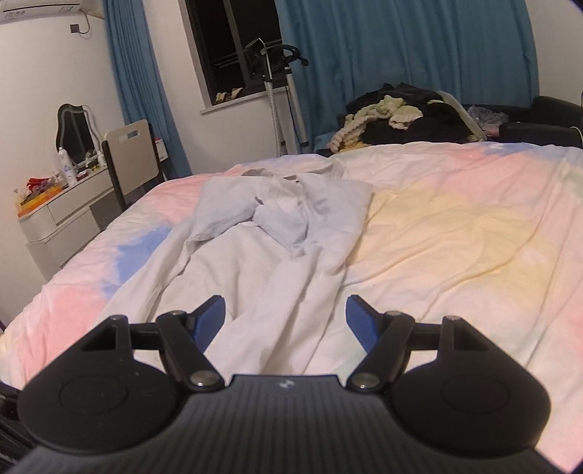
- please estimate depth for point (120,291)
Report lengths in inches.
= 13.2
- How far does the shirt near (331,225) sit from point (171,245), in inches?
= 10.1
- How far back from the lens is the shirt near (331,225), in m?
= 0.398
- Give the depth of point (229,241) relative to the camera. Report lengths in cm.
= 41.6
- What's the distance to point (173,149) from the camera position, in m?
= 1.877
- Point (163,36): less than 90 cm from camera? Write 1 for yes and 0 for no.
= 0
